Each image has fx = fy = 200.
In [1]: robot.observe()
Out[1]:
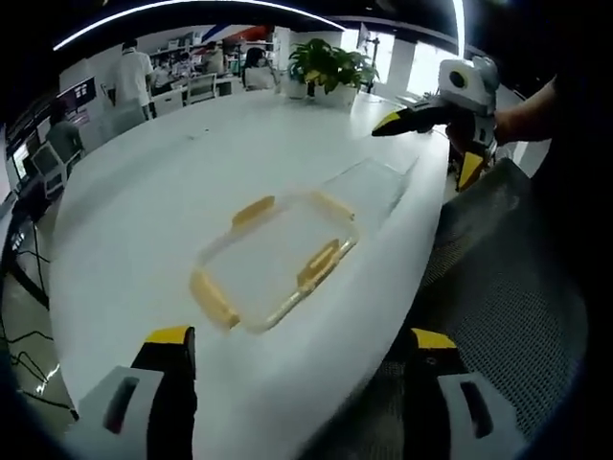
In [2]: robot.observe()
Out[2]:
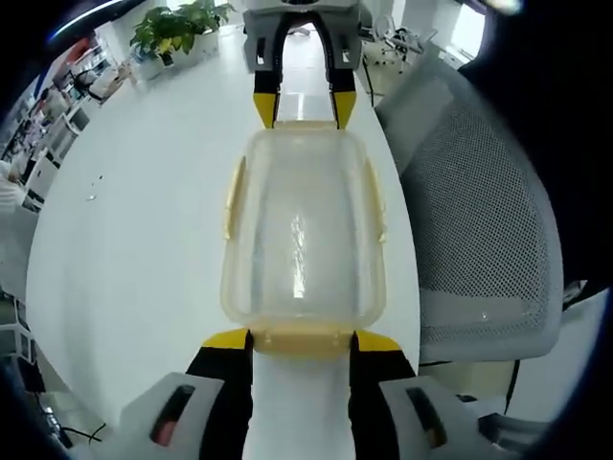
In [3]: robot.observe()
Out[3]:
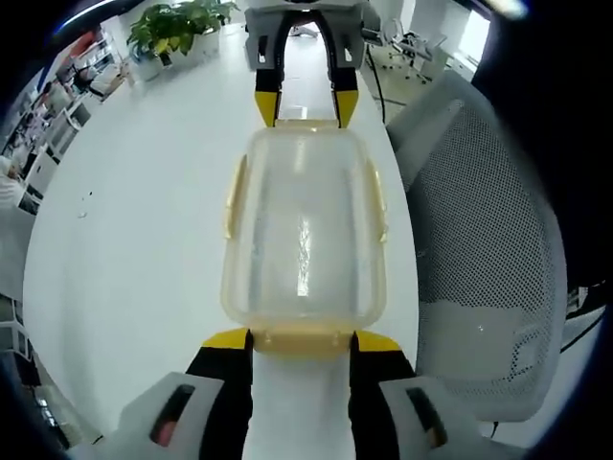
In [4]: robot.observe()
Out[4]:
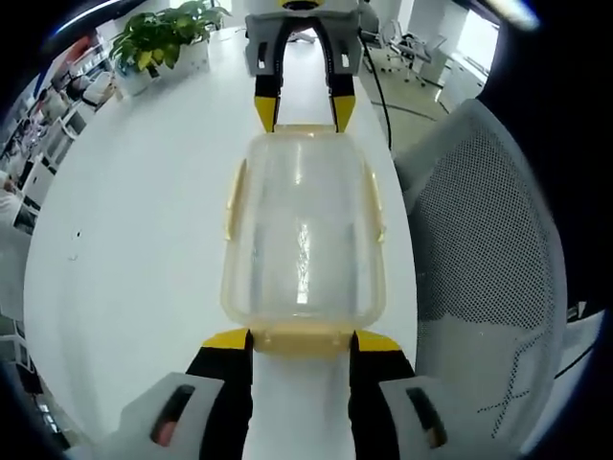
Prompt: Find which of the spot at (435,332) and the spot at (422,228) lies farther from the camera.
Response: The spot at (422,228)

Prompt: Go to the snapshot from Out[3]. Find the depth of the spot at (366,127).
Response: 29.6 centimetres

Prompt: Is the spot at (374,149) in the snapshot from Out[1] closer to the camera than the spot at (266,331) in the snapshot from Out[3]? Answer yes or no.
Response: No

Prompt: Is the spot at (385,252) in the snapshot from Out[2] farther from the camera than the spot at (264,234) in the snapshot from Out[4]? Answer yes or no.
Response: Yes

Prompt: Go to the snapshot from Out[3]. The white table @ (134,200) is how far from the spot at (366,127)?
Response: 40.0 centimetres

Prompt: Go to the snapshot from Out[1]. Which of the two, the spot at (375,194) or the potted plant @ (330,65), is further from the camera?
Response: The potted plant @ (330,65)

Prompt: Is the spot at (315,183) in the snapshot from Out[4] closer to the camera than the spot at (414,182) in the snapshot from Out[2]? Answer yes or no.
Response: Yes

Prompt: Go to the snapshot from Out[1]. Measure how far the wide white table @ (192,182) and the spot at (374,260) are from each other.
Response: 30.5 centimetres

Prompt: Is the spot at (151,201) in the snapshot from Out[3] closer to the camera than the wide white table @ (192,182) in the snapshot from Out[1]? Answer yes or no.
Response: Yes

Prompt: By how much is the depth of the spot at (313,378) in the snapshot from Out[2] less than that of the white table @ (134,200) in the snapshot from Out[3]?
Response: 6.2 centimetres

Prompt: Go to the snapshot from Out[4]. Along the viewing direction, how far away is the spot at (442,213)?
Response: 22.9 centimetres

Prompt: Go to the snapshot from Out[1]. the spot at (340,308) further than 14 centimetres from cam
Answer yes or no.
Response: Yes

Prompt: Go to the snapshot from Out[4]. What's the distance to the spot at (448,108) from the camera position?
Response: 167.7 centimetres

